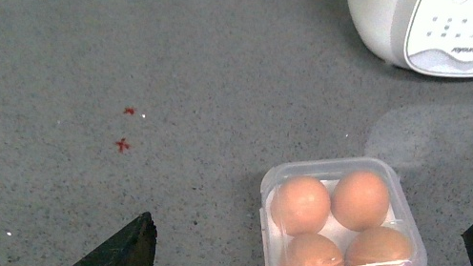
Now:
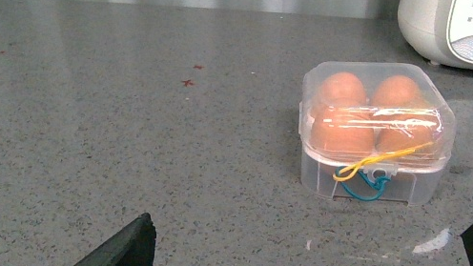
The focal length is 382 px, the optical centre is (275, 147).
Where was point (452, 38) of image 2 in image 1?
[410, 52]
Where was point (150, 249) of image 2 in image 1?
on the gripper
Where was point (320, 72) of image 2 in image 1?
[280, 178]
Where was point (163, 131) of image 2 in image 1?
hidden
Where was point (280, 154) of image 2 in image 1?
[245, 261]
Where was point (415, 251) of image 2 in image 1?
out of view
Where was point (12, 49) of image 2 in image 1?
out of view
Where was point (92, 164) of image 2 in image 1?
out of view
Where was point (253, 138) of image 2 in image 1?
[212, 238]
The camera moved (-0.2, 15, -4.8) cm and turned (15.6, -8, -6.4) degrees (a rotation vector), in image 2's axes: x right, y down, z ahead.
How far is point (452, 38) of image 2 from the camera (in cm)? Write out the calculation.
In image 1: (410, 52)
Lens distortion: small
With the camera's turn undone = (410, 52) rotated by (-15.6, 8, 6.4) degrees = (474, 174)
Shift in y = 174 - 38 = 136 px
Pixels from centre = 174 - 147 = 27 px
Depth = (focal length · move down - pixels from centre · move ahead) / shift = (382 · 15 - 27 · (-4.8)) / 136 = (5730 - (-129.6)) / 136 = 5859.6 / 136 = 43.1 cm
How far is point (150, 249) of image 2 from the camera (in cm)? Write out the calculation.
In image 1: it moves with the camera, so can't triangulate
Depth by eye ≈ 9.8 cm
